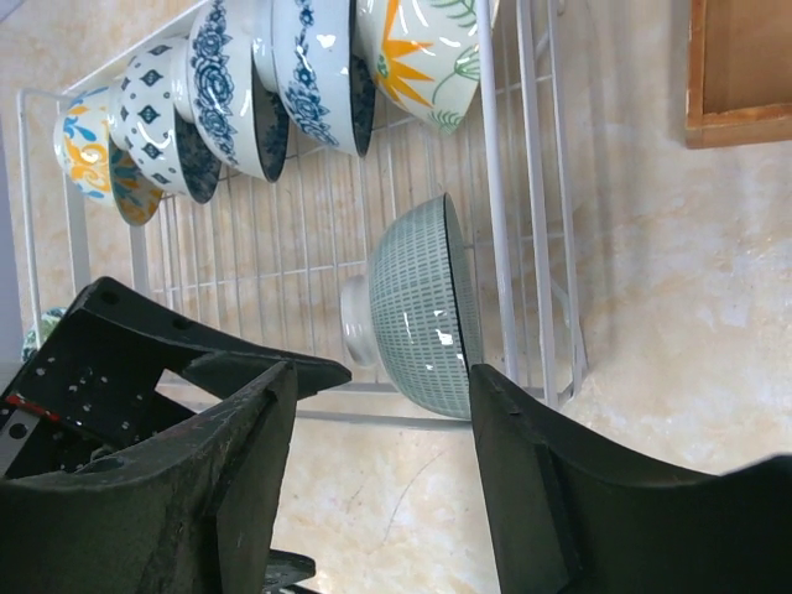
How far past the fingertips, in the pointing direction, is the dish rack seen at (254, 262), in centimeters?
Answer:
Roughly 23.7 cm
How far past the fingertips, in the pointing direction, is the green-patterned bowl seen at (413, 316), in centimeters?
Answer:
Roughly 5.0 cm
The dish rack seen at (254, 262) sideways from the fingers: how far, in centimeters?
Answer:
Left: 12.7 cm
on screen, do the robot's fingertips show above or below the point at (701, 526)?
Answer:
Above
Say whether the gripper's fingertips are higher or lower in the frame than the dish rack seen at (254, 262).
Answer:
Lower
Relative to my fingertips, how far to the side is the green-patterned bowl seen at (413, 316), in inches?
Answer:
Right: 0.5 in
